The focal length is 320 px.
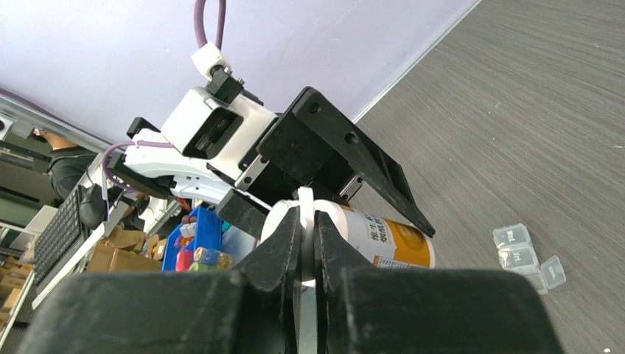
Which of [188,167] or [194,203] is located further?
[194,203]

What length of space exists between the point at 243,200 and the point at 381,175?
0.318ft

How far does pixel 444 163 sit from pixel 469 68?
206mm

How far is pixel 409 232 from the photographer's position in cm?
19.6

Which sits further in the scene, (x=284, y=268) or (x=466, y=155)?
(x=466, y=155)

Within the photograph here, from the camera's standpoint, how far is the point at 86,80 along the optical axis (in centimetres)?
63.6

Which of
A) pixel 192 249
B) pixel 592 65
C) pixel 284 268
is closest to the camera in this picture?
pixel 284 268

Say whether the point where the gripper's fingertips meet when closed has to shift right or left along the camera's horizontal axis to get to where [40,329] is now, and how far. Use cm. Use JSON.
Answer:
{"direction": "left", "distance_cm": 2.3}

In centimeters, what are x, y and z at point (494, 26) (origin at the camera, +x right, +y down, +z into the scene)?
(35.1, -29.6, 61.5)

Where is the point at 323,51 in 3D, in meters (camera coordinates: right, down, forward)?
(0.022, -0.293, 0.739)

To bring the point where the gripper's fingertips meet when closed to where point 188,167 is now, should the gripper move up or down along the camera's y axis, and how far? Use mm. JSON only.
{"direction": "up", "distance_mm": 31}

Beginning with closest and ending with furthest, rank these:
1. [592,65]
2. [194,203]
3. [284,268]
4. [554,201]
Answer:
[284,268] < [554,201] < [592,65] < [194,203]

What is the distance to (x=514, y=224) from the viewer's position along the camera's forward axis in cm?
43.7

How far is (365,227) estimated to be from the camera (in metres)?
0.179

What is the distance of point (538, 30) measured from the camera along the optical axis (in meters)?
0.543

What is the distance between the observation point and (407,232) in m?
0.195

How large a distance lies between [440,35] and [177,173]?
62.5 centimetres

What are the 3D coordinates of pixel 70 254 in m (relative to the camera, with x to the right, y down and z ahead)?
(-0.536, 0.166, 0.692)

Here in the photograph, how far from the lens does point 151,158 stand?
440 mm

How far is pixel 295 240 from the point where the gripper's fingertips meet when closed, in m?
0.049

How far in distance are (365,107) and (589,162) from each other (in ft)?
1.561

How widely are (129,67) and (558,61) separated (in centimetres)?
77.4

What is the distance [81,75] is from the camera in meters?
0.628

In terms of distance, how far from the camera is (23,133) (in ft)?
2.123

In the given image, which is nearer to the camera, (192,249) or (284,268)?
(284,268)

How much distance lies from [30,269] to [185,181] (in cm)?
383.9

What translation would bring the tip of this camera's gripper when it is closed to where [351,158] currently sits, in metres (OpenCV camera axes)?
(0.028, -0.030, 0.064)
